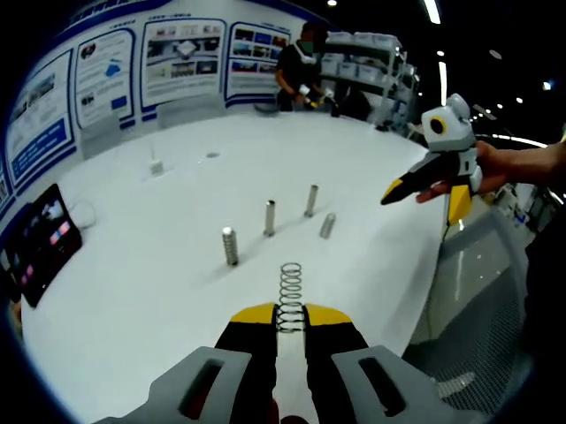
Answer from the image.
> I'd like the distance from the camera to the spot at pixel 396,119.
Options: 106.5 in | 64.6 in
106.5 in
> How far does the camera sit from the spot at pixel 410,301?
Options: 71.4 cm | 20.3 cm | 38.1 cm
20.3 cm
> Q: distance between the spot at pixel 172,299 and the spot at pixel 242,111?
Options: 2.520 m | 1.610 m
2.520 m
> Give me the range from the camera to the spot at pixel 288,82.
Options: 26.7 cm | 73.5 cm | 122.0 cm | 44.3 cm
122.0 cm
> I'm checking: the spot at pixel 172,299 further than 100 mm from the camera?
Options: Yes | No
Yes
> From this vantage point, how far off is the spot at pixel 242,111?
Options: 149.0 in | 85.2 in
85.2 in
